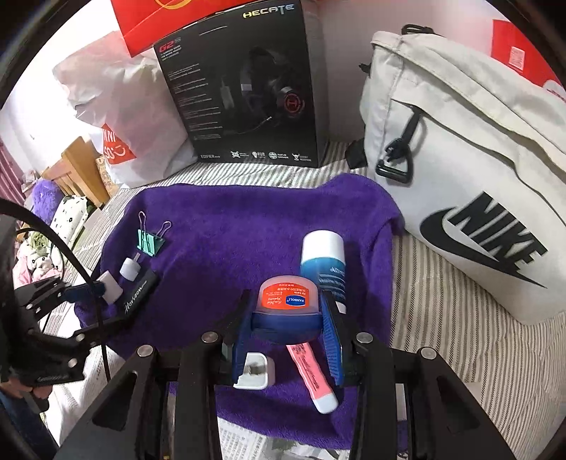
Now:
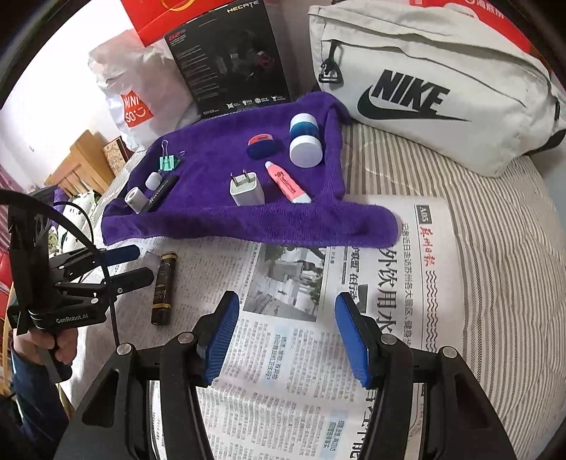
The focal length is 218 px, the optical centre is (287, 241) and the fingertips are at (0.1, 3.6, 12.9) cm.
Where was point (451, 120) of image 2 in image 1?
[528, 282]
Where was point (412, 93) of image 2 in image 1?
[503, 240]
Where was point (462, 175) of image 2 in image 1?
[507, 328]
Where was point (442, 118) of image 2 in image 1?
[520, 277]
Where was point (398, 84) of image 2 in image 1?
[492, 220]
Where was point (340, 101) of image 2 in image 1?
[400, 208]
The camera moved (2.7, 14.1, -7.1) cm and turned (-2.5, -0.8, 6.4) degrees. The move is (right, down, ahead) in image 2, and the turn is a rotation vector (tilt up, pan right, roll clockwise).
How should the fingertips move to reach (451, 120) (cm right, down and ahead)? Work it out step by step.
Match in image 1: (528, 282)
Lens distortion: too large to triangulate
Depth ≈ 16.3 cm
Right of the camera ≈ 18.2 cm
Down from the camera ≈ -13.4 cm
From the fingertips = (right, down, depth) − fingertips = (18.2, -13.4, 16.3) − (0.1, 3.6, 12.9) = (18.1, -17.0, 3.4) cm
If I closed now, would that point be between the fingertips? no
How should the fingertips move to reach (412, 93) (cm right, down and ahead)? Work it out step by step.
Match in image 1: (503, 240)
Lens distortion: too large to triangulate
Depth ≈ 17.4 cm
Right of the camera ≈ 14.1 cm
Down from the camera ≈ -16.6 cm
From the fingertips = (right, down, depth) − fingertips = (14.1, -16.6, 17.4) − (0.1, 3.6, 12.9) = (14.0, -20.2, 4.5) cm
If I closed now, would that point be between the fingertips? no
